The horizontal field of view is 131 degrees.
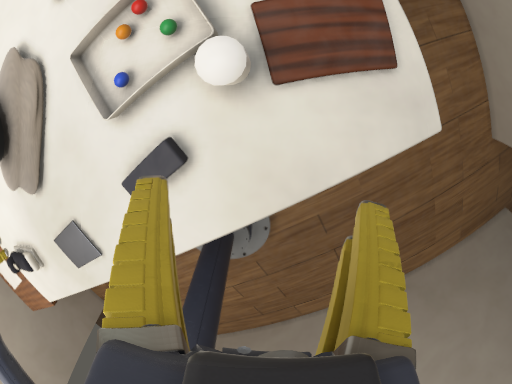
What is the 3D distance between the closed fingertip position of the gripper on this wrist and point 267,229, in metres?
1.15

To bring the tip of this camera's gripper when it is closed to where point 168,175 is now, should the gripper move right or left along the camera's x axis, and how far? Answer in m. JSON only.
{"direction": "left", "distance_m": 0.143}

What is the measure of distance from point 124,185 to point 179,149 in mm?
125

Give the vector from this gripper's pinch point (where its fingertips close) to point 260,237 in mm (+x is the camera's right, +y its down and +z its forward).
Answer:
(22, 252, 1156)

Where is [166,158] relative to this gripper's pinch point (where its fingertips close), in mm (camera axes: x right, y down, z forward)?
(-142, -67, 177)

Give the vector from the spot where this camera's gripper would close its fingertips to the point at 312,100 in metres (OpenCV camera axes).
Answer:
(0.078, -0.150, 0.156)

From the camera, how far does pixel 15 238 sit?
51.9 centimetres

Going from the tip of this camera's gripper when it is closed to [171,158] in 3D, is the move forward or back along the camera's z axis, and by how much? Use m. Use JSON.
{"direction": "forward", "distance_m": 0.177}

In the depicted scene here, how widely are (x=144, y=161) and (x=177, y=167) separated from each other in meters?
0.06

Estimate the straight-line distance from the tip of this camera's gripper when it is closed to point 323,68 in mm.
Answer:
241

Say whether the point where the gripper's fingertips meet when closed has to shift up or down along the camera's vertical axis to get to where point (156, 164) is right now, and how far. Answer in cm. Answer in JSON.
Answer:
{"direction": "up", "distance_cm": 5.9}

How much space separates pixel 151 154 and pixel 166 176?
43 mm

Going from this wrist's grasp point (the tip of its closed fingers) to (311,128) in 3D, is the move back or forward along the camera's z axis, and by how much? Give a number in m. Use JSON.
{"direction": "forward", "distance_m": 0.176}

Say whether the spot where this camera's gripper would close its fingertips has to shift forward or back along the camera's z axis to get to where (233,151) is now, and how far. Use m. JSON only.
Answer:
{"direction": "forward", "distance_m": 0.198}

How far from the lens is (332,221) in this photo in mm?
1287

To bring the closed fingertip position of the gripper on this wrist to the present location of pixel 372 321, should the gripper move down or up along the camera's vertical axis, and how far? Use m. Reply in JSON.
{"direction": "down", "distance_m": 0.026}

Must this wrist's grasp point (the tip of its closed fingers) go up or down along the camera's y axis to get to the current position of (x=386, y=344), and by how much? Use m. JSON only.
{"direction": "down", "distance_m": 0.029}

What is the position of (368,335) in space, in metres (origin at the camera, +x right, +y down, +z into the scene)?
(0.035, 0.044, 0.053)

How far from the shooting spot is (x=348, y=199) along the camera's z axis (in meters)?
1.21

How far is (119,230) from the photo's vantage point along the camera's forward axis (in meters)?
0.43
